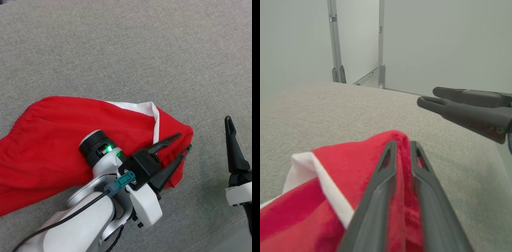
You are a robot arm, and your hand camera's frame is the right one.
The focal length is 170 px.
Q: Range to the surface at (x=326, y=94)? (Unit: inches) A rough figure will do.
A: 17 inches
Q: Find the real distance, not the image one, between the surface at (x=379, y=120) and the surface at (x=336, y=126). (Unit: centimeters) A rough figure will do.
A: 8 centimeters
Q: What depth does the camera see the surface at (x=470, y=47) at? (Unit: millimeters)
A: 896 millimeters
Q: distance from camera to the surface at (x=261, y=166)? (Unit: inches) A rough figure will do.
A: 8 inches
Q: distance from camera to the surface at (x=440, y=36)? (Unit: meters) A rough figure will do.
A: 0.93 meters
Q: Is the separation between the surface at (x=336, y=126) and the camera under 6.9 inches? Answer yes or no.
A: No
